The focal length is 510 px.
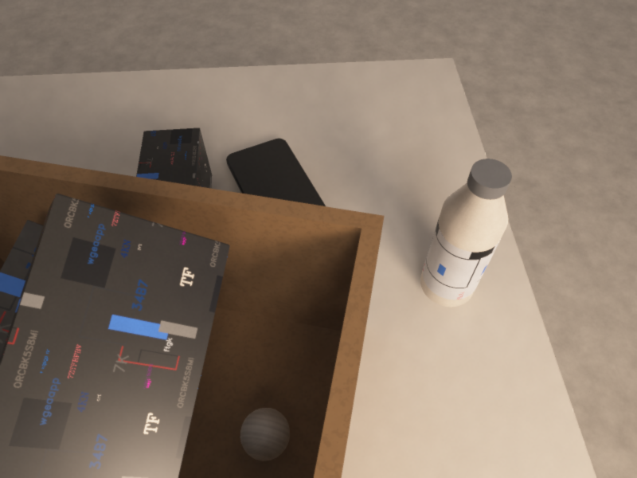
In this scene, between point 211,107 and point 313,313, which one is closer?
point 313,313

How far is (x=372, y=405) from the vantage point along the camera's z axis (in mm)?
445

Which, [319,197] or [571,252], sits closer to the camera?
[319,197]

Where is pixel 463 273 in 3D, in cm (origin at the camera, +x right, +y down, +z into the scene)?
(12.8, 3.0, 44.8)

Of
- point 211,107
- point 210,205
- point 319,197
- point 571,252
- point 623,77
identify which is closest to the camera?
point 210,205

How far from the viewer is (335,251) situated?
374 millimetres

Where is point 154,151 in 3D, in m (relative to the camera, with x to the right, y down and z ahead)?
(-0.167, -0.089, 0.518)

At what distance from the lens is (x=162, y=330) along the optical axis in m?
0.264

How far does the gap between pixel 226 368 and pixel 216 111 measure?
0.353 m

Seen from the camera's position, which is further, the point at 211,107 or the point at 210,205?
the point at 211,107

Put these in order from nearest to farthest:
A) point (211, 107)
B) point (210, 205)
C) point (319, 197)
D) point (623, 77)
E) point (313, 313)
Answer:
point (210, 205), point (313, 313), point (319, 197), point (211, 107), point (623, 77)

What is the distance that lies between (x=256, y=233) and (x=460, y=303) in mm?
230

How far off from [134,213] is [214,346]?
6.02 inches

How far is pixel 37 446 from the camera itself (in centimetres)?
22.8

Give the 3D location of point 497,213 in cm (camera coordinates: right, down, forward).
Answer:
(13.9, -2.0, 39.6)

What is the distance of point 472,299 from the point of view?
1.653ft

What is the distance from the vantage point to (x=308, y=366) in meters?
0.463

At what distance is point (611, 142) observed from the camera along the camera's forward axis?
153.1cm

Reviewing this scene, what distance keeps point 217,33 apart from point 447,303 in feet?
5.452

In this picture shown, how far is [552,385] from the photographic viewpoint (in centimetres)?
45.4

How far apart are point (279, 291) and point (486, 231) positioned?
0.179m

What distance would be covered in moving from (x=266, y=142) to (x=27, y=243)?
31.2cm

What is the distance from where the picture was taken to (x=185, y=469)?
16.26 inches
